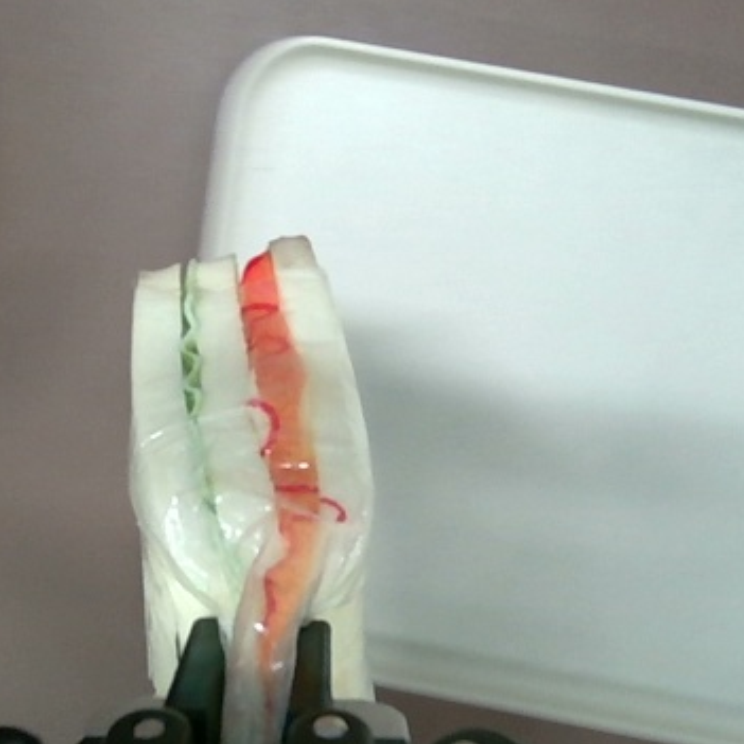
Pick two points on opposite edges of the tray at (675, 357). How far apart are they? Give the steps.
Physical span: about 27.3 cm
Edges: (561, 719), (667, 98)
Span in the image = sqrt((667 - 561)^2 + (719 - 98)^2) = 630 px
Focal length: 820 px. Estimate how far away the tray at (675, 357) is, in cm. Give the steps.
Distance from the camera = focal length * physical span / span in the image = 820 * 27.3 / 630 = 35.5 cm
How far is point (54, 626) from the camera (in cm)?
39.4
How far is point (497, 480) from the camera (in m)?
0.358
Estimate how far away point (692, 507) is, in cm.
35.2
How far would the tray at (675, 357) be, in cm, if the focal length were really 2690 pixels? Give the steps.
Distance from the camera = focal length * physical span / span in the image = 2690 * 27.3 / 630 = 116.6 cm
